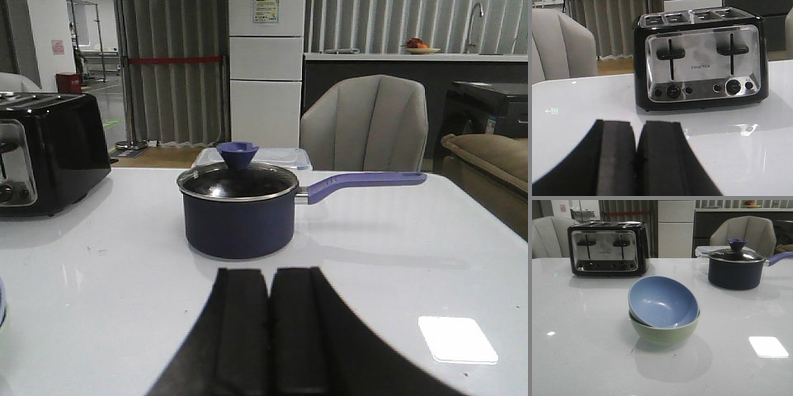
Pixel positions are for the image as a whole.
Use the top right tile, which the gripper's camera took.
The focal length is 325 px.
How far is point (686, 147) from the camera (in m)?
0.100
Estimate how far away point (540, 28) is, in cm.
158.9
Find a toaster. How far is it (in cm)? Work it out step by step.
Pixel: (701, 58)
Edge pixels: (634, 63), (766, 53)
Span in the image = √((766 - 634)² + (63 - 53)²) = 132 px
Actual span ≈ 24.7 cm
Distance from the camera = focal length · actual span / span in the image = 325 · 24.7 / 132 = 60.8 cm
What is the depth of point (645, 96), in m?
0.640
